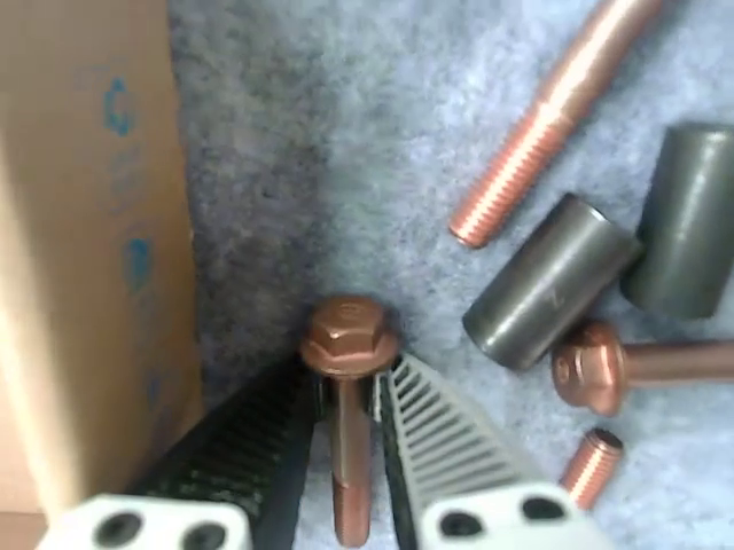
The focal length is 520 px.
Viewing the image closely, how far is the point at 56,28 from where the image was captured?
0.056 meters

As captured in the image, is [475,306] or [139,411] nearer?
[139,411]

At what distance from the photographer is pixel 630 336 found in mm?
118

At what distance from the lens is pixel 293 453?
0.097m

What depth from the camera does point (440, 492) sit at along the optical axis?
80 millimetres

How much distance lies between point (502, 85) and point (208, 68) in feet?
0.179

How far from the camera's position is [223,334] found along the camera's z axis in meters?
0.118

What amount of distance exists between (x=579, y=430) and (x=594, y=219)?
0.063 meters

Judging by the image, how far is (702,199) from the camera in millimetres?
90

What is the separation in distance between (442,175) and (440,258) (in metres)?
0.018

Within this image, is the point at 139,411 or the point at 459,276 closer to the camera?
the point at 139,411

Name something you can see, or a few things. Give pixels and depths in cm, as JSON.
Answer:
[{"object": "copper-coloured bolt", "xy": [348, 336], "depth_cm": 10.4}]

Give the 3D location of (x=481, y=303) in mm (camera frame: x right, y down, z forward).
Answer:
(23, 6, 106)

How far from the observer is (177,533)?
69 mm

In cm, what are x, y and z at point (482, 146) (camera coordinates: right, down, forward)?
(2.3, -2.5, 10.1)

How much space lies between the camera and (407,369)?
0.113m

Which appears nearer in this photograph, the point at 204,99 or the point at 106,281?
the point at 106,281
